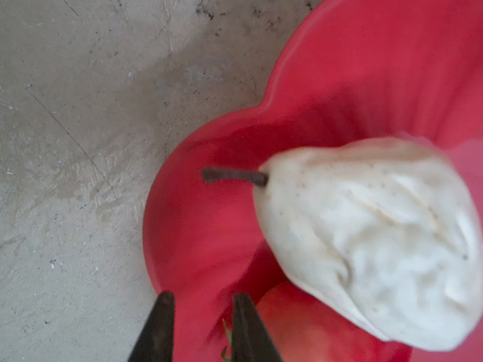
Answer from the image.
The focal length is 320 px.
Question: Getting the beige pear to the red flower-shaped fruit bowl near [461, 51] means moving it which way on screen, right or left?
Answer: Right.

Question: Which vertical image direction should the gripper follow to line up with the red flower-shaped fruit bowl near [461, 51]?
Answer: Up.

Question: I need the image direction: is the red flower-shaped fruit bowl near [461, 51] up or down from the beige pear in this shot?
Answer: Up.

